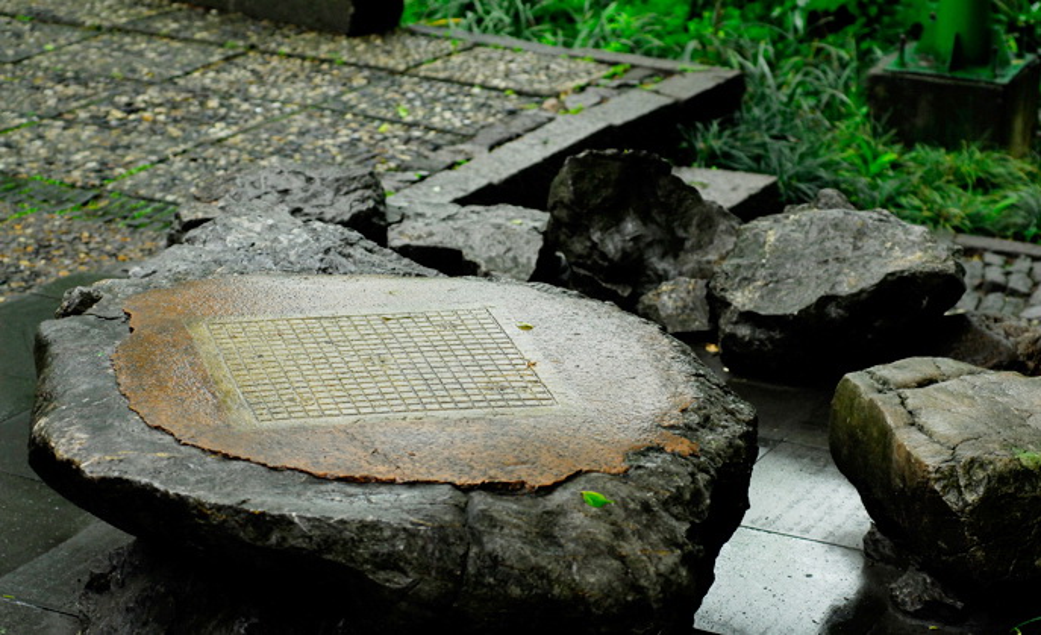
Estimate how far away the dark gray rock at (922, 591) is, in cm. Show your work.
Opposite edges: (897, 577), (953, 621)
True size ≈ 17.8 cm
Size in pixels = √((953 - 897)² + (621 - 577)²) = 71 px
Focal length ≈ 1320 px
Depth = focal length × true size / size in pixels = 1320 × 17.8 / 71 = 330.9 cm
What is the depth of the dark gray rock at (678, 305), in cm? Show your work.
Opposite edges: (636, 305), (709, 305)
True size ≈ 28.1 cm
Size in pixels = 709 - 636 = 73 px
Depth = focal length × true size / size in pixels = 1320 × 28.1 / 73 = 508.1 cm
